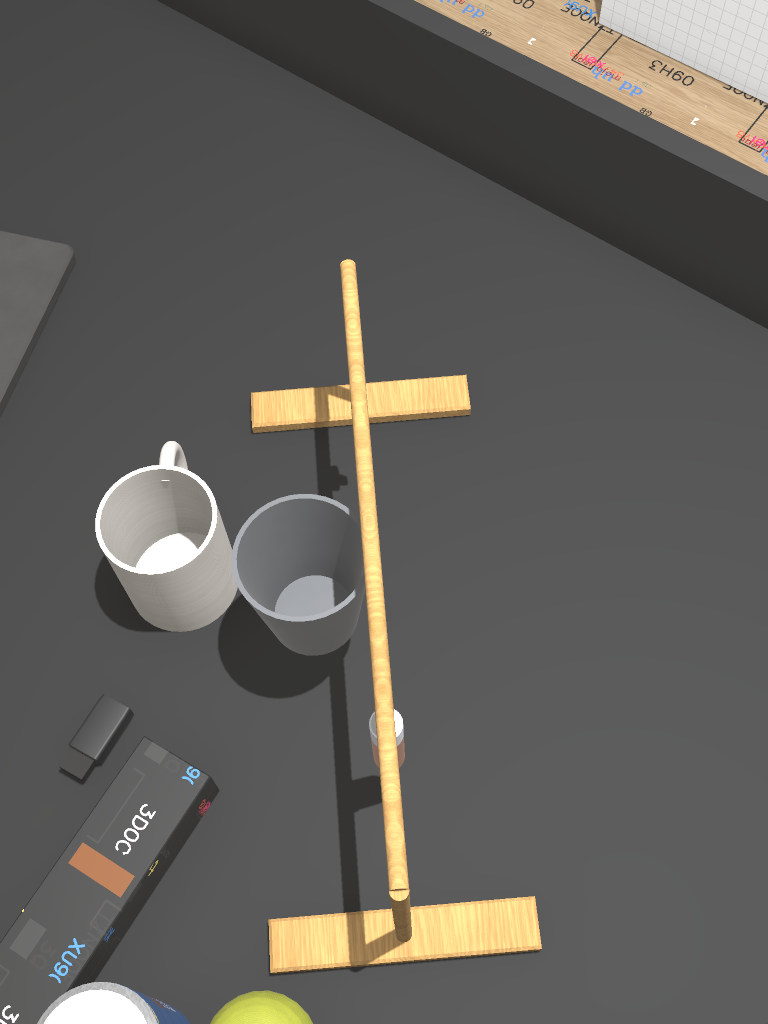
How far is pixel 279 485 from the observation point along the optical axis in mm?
854

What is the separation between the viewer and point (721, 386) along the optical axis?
880 millimetres

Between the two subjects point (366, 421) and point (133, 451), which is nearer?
point (366, 421)

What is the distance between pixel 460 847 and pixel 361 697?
0.115 metres

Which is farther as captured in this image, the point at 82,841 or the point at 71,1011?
the point at 82,841

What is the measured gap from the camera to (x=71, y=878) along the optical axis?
0.698 meters

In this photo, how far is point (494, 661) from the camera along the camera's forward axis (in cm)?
78.9

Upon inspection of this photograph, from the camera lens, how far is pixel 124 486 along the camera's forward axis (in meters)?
0.754

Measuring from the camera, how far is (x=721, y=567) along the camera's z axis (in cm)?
81.5

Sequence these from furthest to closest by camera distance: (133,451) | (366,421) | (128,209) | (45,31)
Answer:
(45,31) > (128,209) > (133,451) > (366,421)

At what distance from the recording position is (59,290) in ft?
3.062

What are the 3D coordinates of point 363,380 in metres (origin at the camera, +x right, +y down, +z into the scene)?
(-0.012, -0.077, 0.691)

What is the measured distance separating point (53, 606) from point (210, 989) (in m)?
0.275

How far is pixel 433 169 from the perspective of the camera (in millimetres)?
984

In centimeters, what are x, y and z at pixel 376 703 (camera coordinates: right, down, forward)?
(-0.4, 9.7, 60.3)

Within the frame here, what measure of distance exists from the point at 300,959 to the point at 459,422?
0.387m

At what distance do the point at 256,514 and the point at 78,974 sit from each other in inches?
11.03

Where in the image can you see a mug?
[164, 536]
